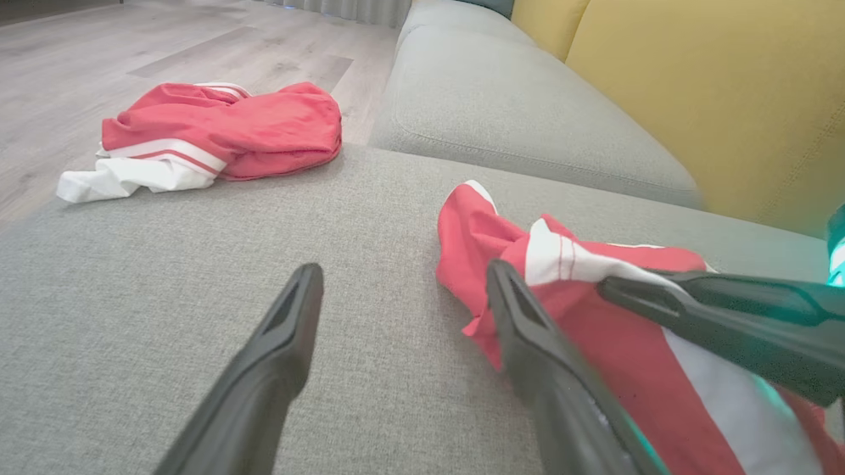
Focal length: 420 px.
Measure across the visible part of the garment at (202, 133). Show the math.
True size ≈ 21.1 cm
Edge pixels: (101, 145), (340, 117)
Size in the image = √((340 − 101)² + (145 − 117)²) = 241 px
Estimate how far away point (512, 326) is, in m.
0.084
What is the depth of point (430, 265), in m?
0.292
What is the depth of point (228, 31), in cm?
232.5
